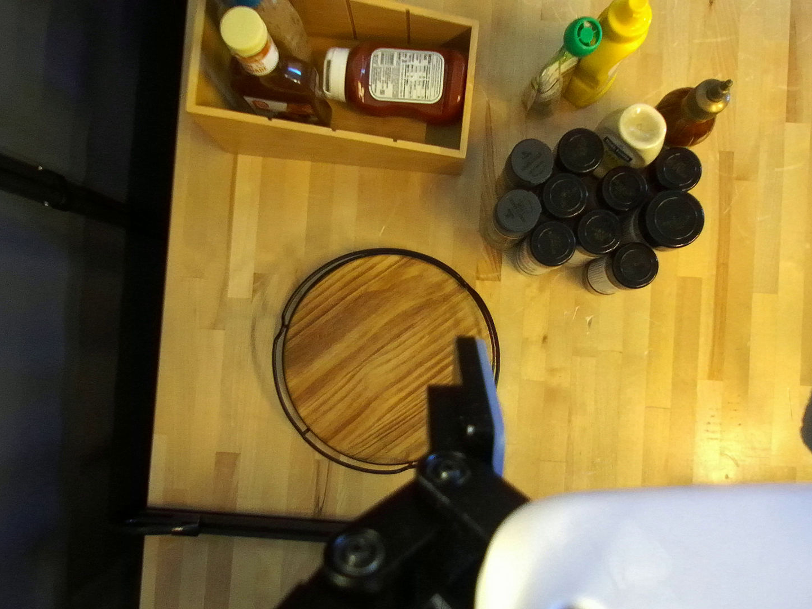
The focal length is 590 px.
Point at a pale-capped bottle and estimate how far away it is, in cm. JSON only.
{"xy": [635, 133], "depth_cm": 53.7}
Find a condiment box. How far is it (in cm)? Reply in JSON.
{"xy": [343, 144], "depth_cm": 60.7}
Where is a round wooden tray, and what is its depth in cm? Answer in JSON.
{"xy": [376, 351], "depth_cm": 64.7}
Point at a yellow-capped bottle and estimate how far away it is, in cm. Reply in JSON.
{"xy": [274, 85], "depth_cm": 54.1}
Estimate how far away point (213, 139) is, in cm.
68.4
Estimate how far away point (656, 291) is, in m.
0.668
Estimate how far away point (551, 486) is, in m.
0.666
